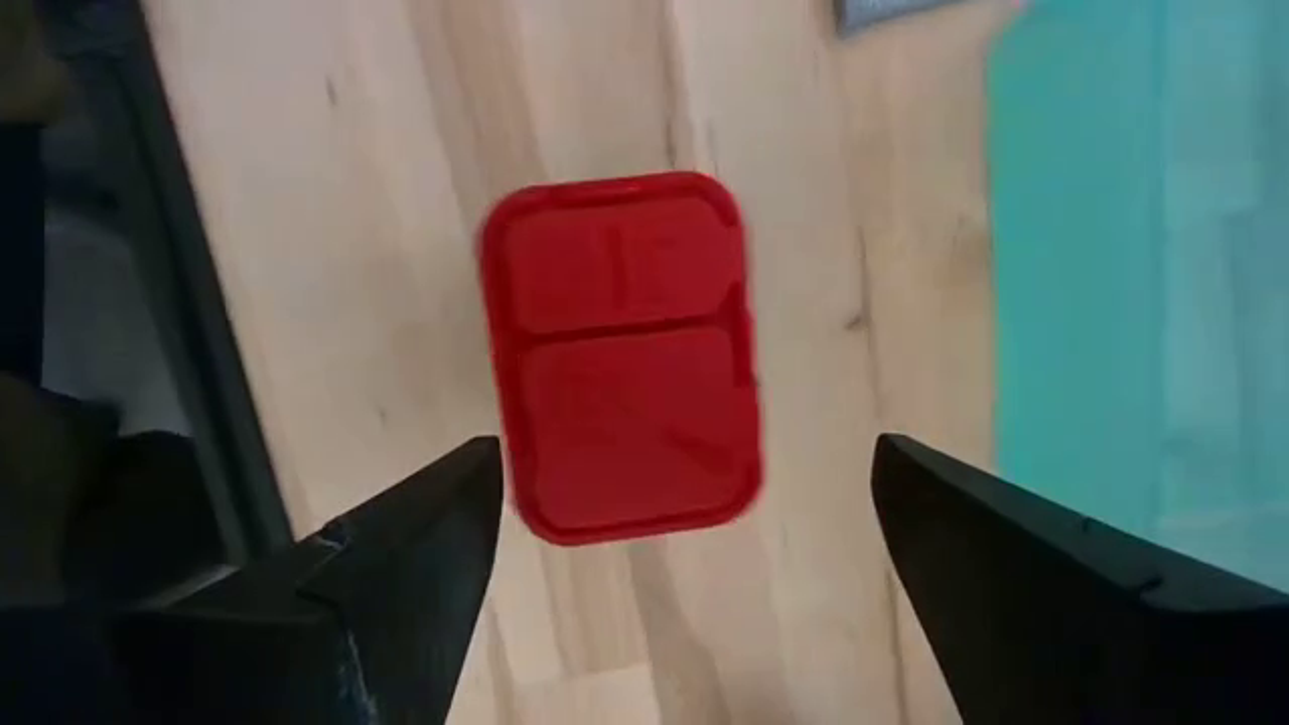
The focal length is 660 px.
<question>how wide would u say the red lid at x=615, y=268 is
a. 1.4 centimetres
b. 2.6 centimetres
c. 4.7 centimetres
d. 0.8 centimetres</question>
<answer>c.</answer>
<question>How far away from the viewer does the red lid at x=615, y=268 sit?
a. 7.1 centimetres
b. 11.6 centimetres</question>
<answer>b.</answer>
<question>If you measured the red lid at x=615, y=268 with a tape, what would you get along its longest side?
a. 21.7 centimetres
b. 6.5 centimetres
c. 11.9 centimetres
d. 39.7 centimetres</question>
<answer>b.</answer>
